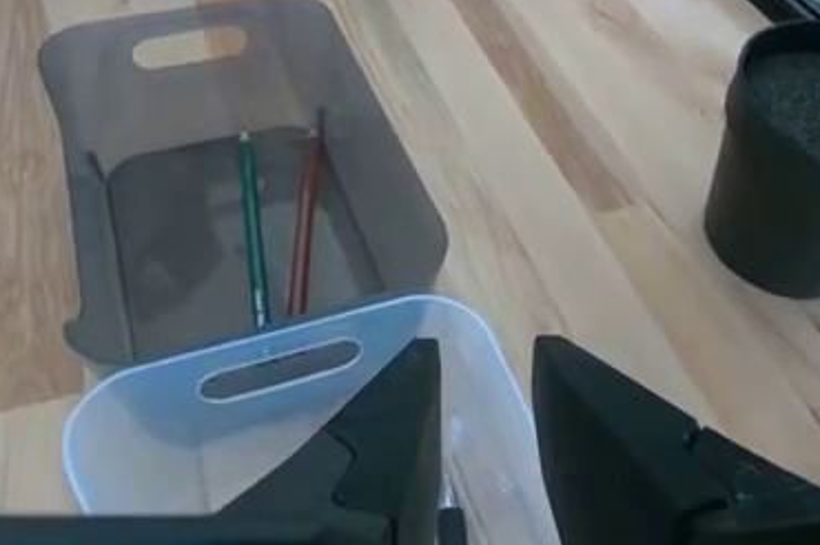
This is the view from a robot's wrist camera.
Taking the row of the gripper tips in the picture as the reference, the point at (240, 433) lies below it.
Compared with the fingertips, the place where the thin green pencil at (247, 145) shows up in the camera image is higher.
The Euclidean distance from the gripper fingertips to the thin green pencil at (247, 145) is 33 centimetres.
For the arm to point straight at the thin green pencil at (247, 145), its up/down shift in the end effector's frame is 4 centimetres down.
